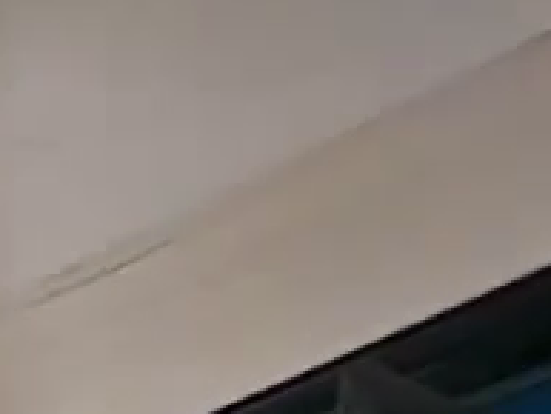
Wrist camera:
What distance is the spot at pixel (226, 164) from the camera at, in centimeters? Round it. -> 20 centimeters
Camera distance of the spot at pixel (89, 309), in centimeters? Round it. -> 20 centimeters
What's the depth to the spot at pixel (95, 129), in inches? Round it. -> 7 inches
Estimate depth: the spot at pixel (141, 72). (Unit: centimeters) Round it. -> 18 centimeters
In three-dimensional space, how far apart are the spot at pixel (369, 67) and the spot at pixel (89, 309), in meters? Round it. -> 0.08 meters
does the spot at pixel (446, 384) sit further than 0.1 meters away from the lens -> yes
